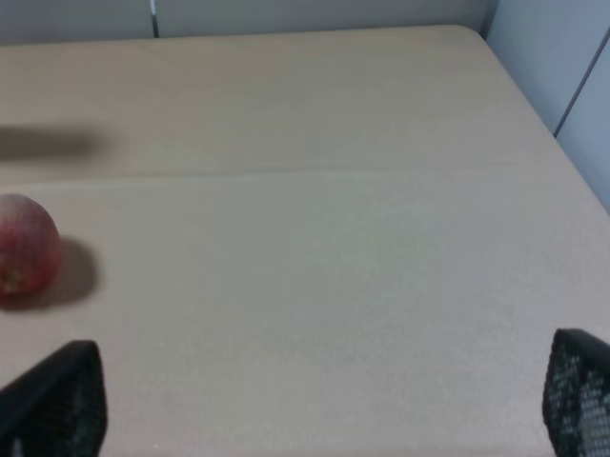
* **depth at pixel (47, 422):** 8.9 cm
* **peach position in the image:** (24, 244)
